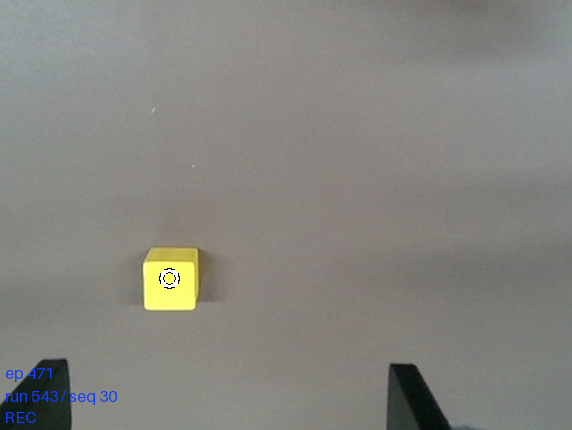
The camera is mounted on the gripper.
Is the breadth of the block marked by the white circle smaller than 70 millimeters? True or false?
True
